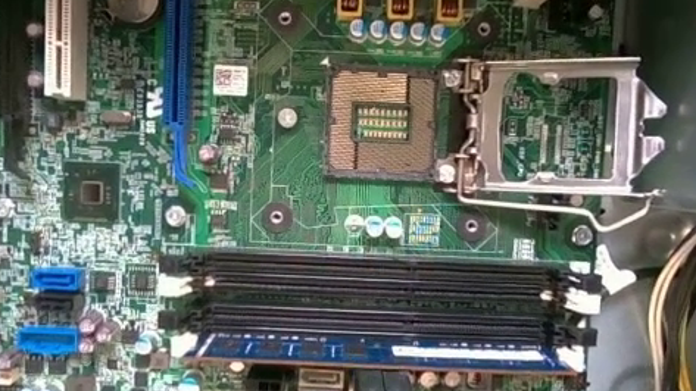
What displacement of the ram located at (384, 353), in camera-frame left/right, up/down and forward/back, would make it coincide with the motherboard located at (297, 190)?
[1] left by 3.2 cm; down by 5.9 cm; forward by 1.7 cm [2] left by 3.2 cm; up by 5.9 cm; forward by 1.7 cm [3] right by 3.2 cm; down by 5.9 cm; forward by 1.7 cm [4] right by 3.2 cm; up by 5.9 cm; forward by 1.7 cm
2
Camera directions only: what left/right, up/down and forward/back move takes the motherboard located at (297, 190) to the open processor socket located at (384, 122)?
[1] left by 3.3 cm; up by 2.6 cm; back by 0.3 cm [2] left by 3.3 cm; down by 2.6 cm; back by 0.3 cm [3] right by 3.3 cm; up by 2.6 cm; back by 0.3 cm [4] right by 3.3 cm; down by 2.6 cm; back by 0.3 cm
3
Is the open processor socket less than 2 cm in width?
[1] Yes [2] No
2
